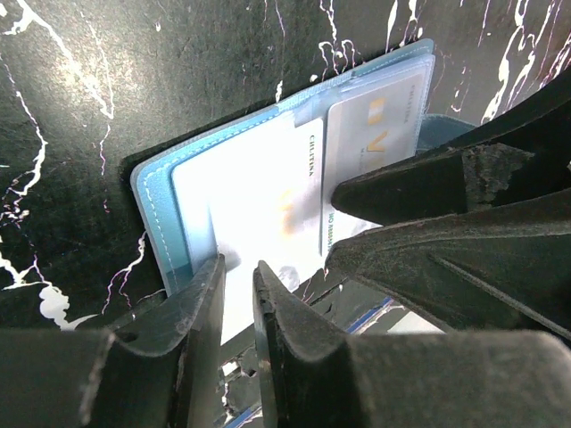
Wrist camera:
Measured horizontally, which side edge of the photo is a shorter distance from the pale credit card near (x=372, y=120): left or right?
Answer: right
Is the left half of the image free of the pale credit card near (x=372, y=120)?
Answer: yes
